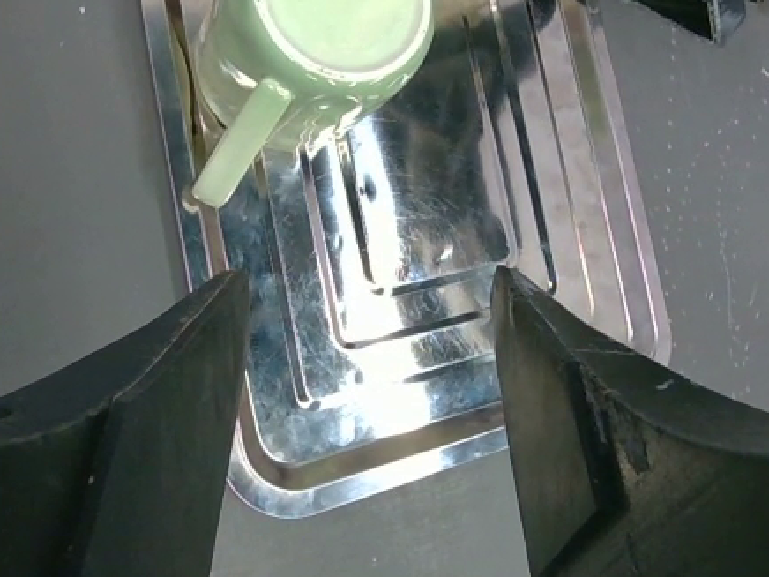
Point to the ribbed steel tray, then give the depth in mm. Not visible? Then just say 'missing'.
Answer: 593,304, 386 mm
